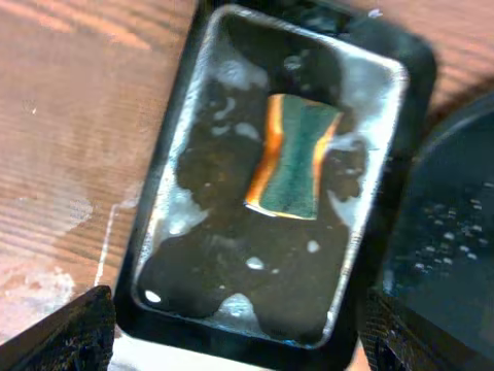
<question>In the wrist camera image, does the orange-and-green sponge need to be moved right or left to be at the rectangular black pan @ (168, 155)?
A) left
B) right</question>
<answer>A</answer>
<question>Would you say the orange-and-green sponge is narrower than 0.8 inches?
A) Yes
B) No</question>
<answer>B</answer>
